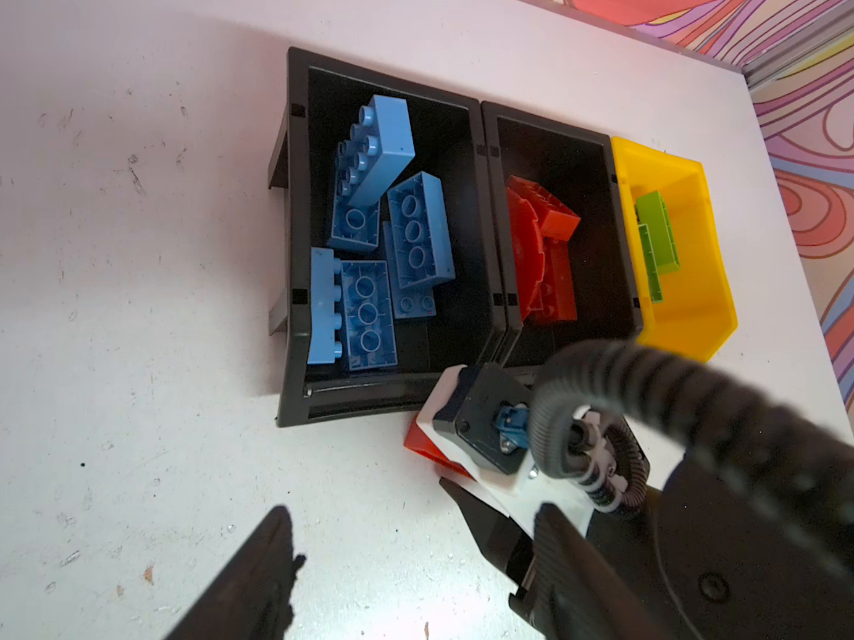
the yellow bin at 697,290 forward separation from the jaw tips along the approach axis: 27 centimeters.
lateral correction for the yellow bin at 697,290: Right.
forward distance from the jaw tips along the approach axis to the black bin at 493,200: 19 centimeters.
TCP centering move for the black bin at 493,200: 5 centimeters to the right, 2 centimeters up.
